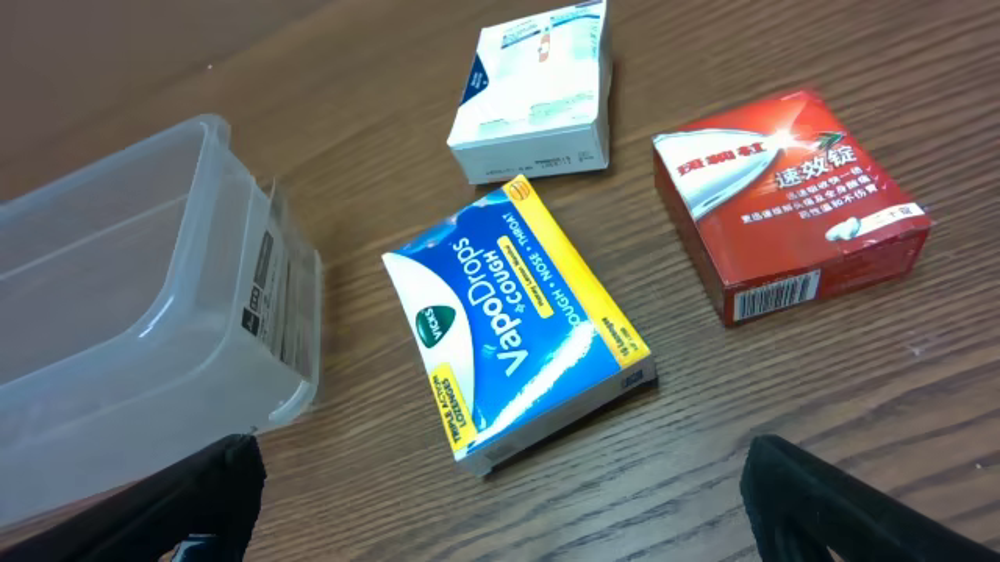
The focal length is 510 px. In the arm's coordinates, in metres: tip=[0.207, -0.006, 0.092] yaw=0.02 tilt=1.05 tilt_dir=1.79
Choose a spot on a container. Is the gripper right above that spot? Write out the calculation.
Container: pixel (196, 380)
Going straight down, the gripper lands at: (589, 536)
Gap right in the image ≈ -0.146 m
Gap up in the image ≈ 0.054 m
Image right, in the arm's axes = (cos(yaw), sin(yaw)) = (cos(0.02), sin(0.02)) = (1.000, 0.020)
Image up, in the arm's axes = (-sin(yaw), cos(yaw)) = (-0.020, 1.000)
Move = gap right × image right + gap up × image up = -0.146 × (1.000, 0.020) + 0.054 × (-0.020, 1.000) = (-0.147, 0.051) m
Goal = tip + move = (0.207, -0.006) + (-0.147, 0.051) = (0.060, 0.045) m
Length of the move = √((-0.147)² + 0.051²) = 0.156 m
Lined up (within 0.02 m)? 0.156 ≥ 0.02, so no
